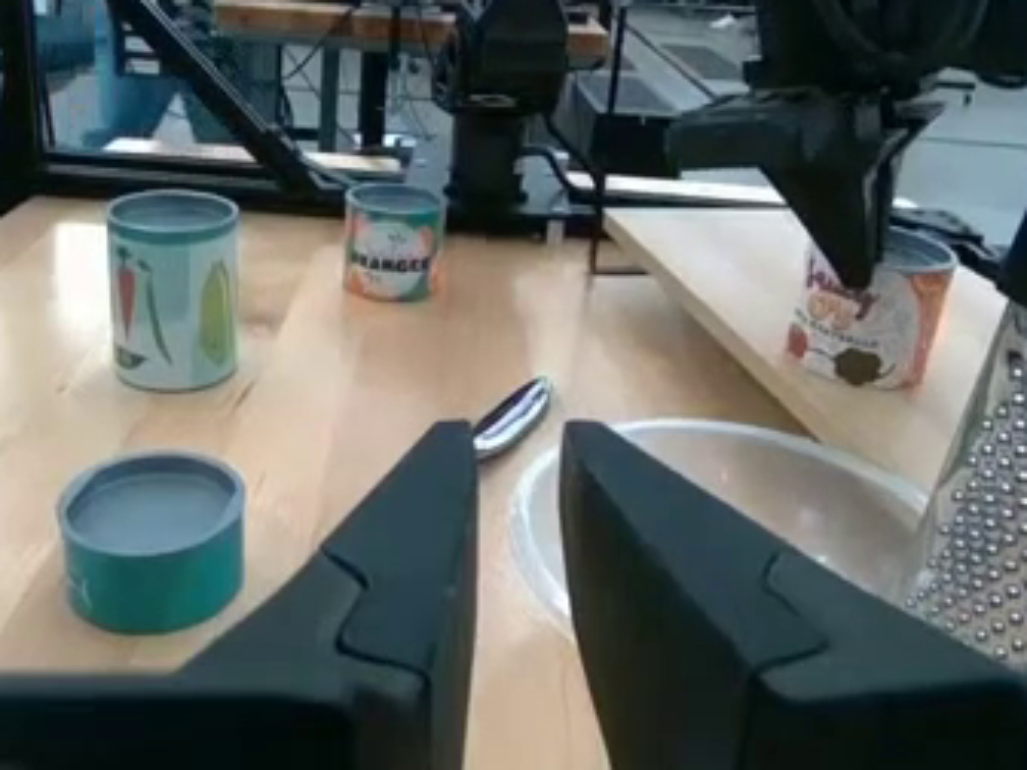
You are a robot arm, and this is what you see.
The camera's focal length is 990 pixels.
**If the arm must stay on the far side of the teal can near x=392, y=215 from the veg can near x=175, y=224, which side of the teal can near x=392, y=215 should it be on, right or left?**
right

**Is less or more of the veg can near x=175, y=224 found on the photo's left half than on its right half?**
more

